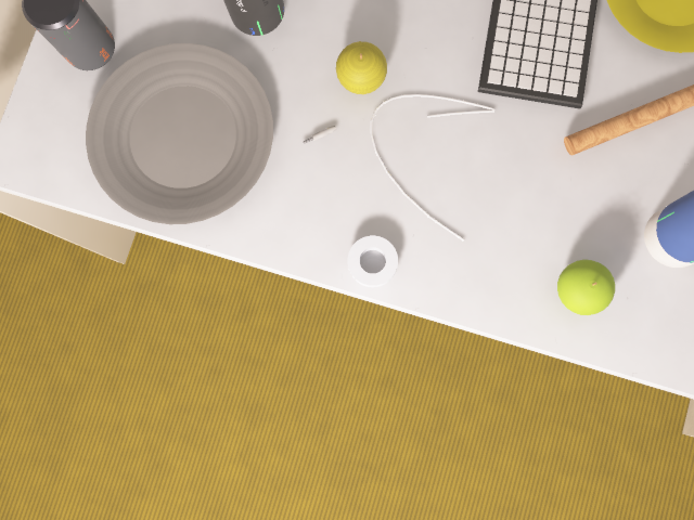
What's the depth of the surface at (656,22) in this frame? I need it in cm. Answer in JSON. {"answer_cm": 93.1}
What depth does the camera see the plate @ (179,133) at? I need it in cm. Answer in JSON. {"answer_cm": 93.5}
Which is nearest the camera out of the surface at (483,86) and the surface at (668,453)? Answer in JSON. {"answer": "surface at (483,86)"}
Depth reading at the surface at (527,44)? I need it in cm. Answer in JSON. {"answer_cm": 92.2}
